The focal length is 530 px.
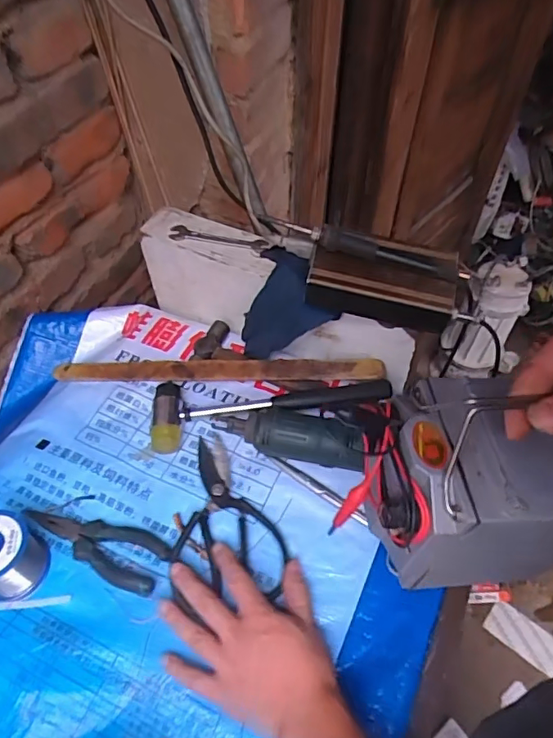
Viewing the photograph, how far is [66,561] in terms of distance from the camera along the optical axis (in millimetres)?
518

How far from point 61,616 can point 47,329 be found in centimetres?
37.1

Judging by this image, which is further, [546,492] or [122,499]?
[122,499]

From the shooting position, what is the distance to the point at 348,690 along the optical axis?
1.450ft

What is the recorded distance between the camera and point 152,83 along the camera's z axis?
735mm

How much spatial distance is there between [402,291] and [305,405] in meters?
0.163

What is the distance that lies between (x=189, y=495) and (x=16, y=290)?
0.382 meters

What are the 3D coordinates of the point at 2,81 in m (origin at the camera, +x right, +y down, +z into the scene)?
(-0.305, -0.321, 0.593)

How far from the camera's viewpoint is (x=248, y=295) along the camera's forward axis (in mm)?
638

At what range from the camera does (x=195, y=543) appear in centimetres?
51.9

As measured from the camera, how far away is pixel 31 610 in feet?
1.603

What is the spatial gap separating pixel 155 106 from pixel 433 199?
67.7 centimetres

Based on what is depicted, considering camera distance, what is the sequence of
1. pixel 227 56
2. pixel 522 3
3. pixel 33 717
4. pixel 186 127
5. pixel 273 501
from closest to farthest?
pixel 33 717
pixel 273 501
pixel 227 56
pixel 186 127
pixel 522 3

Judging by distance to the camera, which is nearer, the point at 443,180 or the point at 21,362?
the point at 21,362

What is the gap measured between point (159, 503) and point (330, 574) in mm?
187

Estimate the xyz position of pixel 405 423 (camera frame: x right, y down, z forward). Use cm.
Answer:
(8.3, 3.5, 34.2)

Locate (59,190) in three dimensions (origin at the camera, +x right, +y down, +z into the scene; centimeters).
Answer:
(-29.7, -24.4, 72.6)

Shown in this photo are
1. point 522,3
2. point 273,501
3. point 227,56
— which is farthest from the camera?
point 522,3

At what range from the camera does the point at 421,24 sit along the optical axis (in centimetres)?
74.1

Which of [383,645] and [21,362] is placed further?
[21,362]

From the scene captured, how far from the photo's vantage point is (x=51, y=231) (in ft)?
2.374

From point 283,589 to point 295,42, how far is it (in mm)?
755

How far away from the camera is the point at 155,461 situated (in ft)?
1.906
